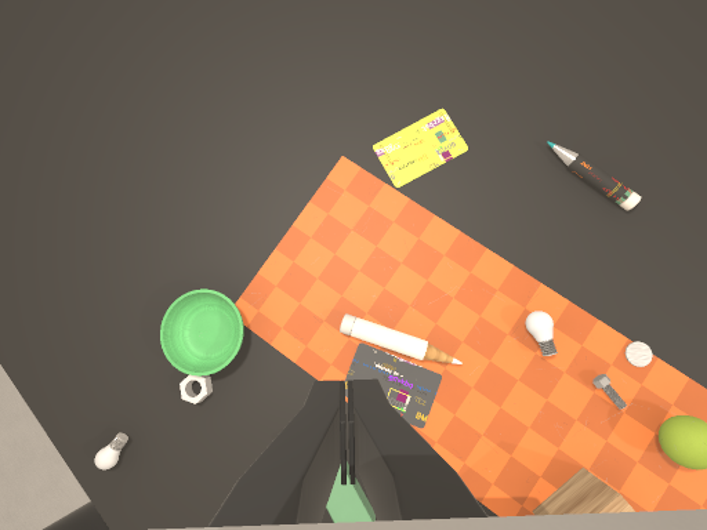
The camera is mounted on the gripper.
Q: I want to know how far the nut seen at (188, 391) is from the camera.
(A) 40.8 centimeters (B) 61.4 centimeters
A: A
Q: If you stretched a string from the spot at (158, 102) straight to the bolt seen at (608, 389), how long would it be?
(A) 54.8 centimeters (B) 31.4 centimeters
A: A
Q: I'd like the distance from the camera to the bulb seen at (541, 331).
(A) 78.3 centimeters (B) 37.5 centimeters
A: B
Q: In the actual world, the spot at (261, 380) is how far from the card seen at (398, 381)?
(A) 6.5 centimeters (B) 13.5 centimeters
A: B
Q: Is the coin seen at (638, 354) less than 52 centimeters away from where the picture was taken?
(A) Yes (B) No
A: A
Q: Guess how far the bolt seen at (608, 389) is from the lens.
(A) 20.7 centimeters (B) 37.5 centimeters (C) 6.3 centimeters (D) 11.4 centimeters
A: B
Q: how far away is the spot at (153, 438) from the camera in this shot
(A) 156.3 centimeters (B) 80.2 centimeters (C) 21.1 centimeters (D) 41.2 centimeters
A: D
